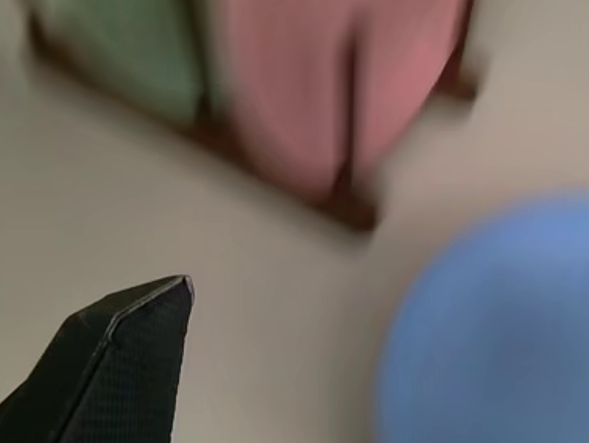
**Question:** Measure how far pixel <368, 214> and the pink plate at <338, 24> are from each other.
**Answer:** 4 inches

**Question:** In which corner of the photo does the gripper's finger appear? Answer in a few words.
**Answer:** The bottom left corner

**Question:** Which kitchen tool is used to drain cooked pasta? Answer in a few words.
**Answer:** A colander

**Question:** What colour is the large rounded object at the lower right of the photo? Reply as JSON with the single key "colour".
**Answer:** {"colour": "blue"}

**Question:** How far away does the pink plate at <338, 24> sit from the point where this was shot?
**Answer:** 9 inches

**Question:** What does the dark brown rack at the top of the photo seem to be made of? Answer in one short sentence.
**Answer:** It seems to be made of wood.

